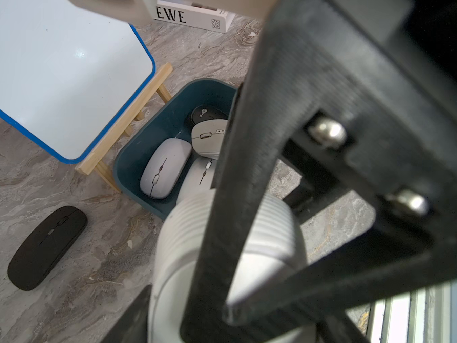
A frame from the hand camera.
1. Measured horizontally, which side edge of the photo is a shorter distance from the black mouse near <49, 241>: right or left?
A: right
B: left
B
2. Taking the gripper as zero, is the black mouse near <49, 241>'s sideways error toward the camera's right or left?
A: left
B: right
A
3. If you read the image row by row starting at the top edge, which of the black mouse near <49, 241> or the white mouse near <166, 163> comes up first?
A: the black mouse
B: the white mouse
B
